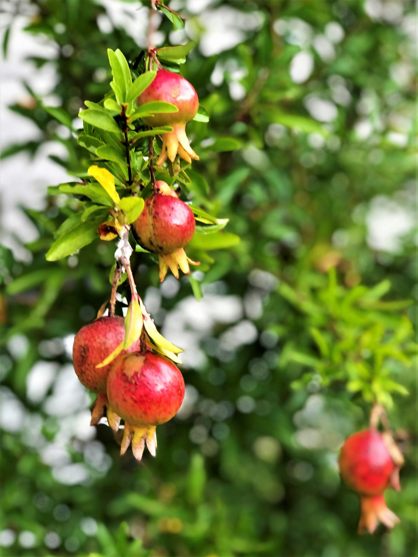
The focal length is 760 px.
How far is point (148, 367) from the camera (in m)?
0.446
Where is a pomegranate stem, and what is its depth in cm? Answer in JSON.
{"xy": [151, 165], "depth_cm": 45.1}
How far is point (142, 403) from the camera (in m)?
0.439
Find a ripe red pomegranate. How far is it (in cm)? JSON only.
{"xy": [144, 397], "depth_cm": 43.8}
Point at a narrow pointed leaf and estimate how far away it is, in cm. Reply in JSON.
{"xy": [155, 332], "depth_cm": 45.3}
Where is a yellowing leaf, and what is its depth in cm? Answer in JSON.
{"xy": [130, 332], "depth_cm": 43.1}
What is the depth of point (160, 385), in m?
0.445
